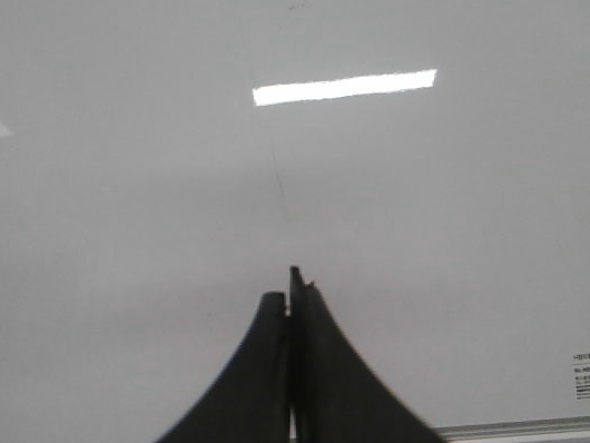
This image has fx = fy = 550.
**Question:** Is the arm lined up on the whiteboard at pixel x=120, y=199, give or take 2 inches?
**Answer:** no

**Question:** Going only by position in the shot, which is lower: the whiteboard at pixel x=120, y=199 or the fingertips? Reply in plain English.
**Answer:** The fingertips are lower in the shot.

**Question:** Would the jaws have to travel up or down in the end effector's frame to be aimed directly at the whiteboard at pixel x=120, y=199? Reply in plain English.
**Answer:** It's down.

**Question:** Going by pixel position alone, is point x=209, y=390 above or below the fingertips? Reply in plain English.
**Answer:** In the photo, point x=209, y=390 is below the fingertips.

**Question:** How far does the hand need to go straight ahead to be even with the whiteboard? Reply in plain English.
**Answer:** 7.7 inches or so.

